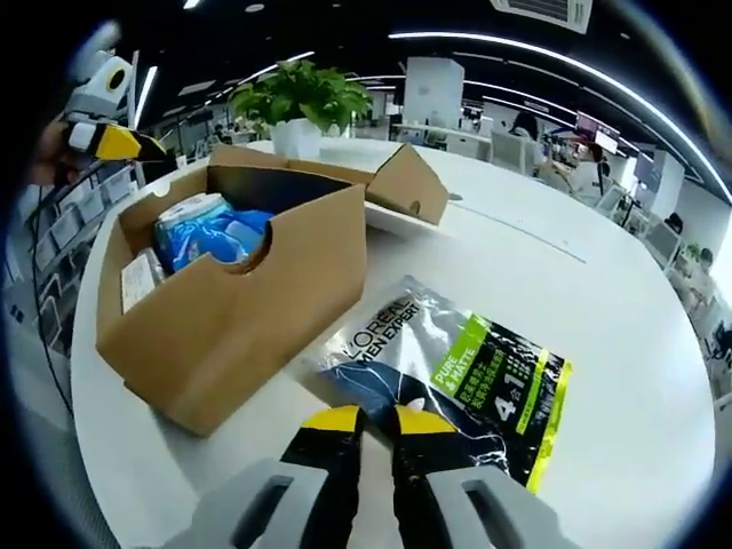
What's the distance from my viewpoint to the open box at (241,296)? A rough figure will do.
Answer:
9 cm
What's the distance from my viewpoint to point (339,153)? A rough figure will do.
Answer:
65 cm
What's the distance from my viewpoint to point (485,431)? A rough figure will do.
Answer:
11 cm
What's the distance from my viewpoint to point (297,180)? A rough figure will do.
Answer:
16 cm
